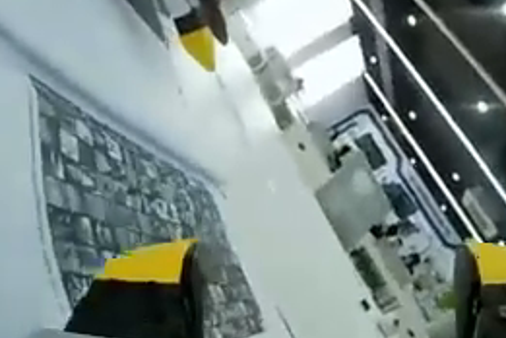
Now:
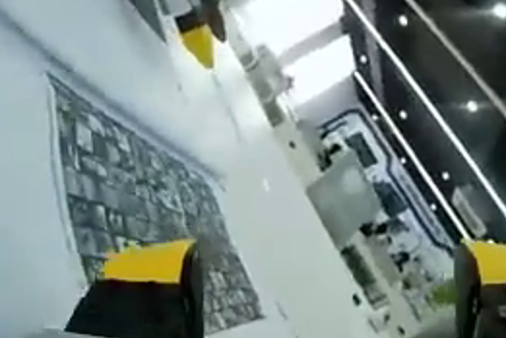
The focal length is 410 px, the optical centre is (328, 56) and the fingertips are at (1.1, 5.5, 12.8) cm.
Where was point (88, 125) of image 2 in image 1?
[74, 131]
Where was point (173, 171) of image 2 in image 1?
[171, 179]
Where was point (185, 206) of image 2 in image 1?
[181, 216]
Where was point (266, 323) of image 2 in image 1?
[268, 336]
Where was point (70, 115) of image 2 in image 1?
[55, 121]
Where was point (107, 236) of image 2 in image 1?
[92, 250]
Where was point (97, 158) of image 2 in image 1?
[84, 167]
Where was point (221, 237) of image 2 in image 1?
[222, 247]
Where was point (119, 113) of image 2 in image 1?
[110, 118]
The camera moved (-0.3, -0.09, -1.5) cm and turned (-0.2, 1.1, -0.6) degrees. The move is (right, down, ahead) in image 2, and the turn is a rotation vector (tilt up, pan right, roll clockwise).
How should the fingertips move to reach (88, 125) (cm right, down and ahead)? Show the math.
In image 1: (74, 131)
Lens distortion: too large to triangulate
Depth ≈ 17.4 cm
Right of the camera ≈ -11.8 cm
Down from the camera ≈ 3.4 cm
From the fingertips = (right, down, depth) - fingertips = (-11.8, 3.4, 17.4) - (1.1, 5.5, 12.8) = (-12.9, -2.1, 4.6) cm
Would the fingertips close on that exact spot? no
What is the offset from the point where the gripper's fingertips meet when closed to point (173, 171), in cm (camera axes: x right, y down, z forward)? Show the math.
In image 1: (171, 179)
Lens distortion: too large to triangulate
Depth ≈ 26.4 cm
Right of the camera ≈ -10.9 cm
Down from the camera ≈ 8.1 cm
From the fingertips = (right, down, depth) - fingertips = (-10.9, 8.1, 26.4) - (1.1, 5.5, 12.8) = (-12.0, 2.6, 13.6) cm
Would the fingertips close on that exact spot? no
